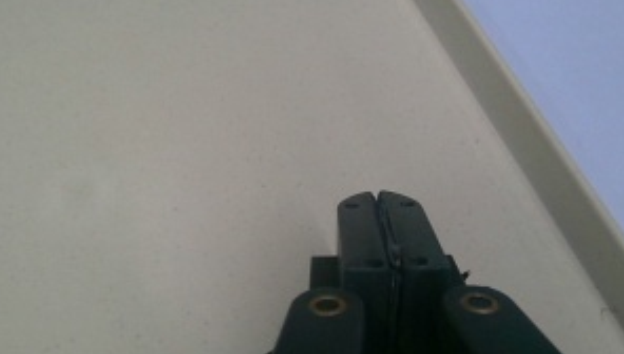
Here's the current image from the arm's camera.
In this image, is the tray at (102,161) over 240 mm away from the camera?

no

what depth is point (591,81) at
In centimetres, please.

16.3

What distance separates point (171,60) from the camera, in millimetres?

161

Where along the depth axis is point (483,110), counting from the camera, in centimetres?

15.1

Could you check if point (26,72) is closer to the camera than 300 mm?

yes

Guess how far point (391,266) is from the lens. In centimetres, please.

7.5

